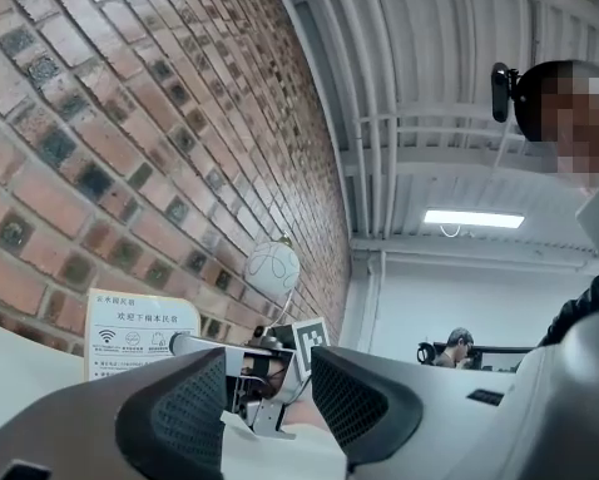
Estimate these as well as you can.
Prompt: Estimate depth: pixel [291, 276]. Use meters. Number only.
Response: 0.419

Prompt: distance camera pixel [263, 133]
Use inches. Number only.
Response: 22.5

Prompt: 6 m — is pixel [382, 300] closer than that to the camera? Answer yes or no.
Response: Yes.

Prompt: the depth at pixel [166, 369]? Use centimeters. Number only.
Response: 6.3

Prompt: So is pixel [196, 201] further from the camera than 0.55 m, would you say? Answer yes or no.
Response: No.

